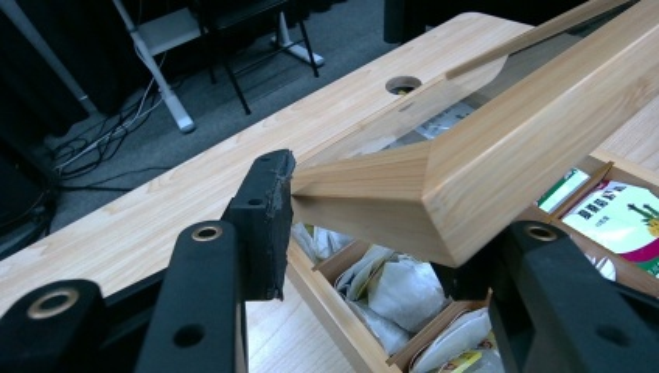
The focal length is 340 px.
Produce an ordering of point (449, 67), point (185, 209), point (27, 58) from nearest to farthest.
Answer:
1. point (185, 209)
2. point (449, 67)
3. point (27, 58)

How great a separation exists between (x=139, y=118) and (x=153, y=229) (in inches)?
67.51

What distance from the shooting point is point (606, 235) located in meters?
0.209

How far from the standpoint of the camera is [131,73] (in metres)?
1.895

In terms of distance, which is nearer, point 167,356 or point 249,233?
point 167,356

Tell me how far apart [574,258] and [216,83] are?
2102 millimetres

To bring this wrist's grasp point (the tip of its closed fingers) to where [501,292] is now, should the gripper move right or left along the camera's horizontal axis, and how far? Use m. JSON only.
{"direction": "right", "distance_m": 0.031}

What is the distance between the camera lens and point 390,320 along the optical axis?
215 mm

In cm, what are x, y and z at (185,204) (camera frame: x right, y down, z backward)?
(-16.0, 1.9, -37.5)

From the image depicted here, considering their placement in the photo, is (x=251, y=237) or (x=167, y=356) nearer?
(x=167, y=356)

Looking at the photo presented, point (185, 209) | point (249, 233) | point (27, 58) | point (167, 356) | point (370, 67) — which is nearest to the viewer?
point (167, 356)

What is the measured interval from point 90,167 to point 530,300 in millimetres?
1905

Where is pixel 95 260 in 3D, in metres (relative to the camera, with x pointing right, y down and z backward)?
(-0.238, 0.075, -0.340)

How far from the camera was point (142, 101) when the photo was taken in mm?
1845

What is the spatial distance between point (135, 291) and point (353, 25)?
239.1 centimetres

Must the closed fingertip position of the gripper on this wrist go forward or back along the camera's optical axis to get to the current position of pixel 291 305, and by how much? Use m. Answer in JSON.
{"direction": "forward", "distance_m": 0.166}

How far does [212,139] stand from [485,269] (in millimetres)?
1636

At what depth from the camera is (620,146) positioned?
13.43 inches

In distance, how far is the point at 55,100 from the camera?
5.732ft

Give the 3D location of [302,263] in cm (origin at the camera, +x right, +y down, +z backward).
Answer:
(-1.8, 5.0, -21.8)

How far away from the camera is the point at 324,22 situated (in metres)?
2.298

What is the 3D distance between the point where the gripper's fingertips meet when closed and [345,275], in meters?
0.115

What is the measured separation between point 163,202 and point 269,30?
2132 mm

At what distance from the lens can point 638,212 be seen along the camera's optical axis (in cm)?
21.6

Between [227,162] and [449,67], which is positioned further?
[449,67]

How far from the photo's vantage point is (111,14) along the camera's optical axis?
1.668m

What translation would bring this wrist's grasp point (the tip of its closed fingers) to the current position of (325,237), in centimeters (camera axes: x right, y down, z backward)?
(-1.3, 3.5, -13.6)
